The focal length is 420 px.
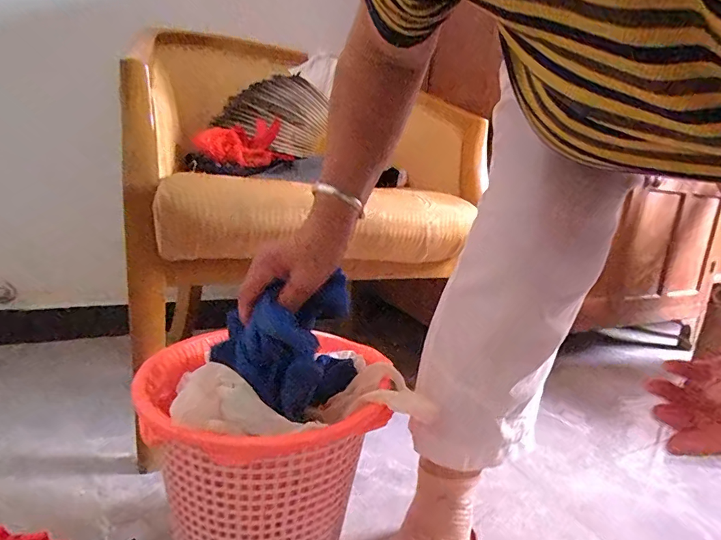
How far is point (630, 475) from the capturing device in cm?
72.4

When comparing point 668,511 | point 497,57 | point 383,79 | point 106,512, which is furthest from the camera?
point 497,57

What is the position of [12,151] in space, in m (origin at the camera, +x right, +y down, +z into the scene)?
(-0.736, -0.252, 0.890)

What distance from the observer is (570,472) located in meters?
0.715

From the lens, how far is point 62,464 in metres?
0.606

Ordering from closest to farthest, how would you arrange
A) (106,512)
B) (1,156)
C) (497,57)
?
(106,512) < (497,57) < (1,156)

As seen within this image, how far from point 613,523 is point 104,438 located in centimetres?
78.3

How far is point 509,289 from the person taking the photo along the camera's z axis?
0.368 metres

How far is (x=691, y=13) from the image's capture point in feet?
0.509

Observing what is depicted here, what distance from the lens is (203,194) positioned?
57.5 cm

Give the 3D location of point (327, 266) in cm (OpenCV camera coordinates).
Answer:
(-3.2, -0.4, 42.1)

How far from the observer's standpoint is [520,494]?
2.114 ft

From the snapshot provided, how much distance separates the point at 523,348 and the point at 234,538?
313 millimetres

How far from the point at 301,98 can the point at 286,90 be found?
44 mm

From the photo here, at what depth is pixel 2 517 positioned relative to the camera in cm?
50.7

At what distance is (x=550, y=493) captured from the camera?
655 mm

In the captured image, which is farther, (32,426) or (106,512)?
(32,426)

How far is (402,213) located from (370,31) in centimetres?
31.3

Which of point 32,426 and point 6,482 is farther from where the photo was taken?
point 32,426

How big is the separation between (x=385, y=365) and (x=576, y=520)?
0.416 metres

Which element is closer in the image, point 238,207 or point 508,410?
point 508,410

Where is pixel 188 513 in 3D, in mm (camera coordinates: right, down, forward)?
(-156, 221, 382)

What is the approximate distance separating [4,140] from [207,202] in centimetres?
61.7
